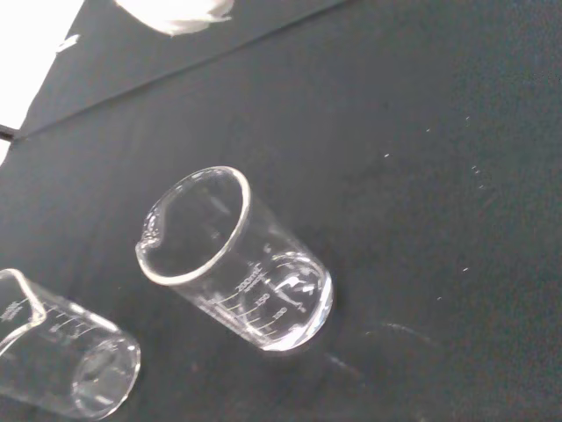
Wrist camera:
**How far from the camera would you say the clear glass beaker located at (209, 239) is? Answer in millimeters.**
The depth is 299 millimeters.

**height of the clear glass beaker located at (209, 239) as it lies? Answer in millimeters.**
It's 99 millimeters tall.

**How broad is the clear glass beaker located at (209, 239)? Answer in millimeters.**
About 58 millimeters across.

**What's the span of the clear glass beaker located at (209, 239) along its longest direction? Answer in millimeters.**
I'd guess 115 millimeters.

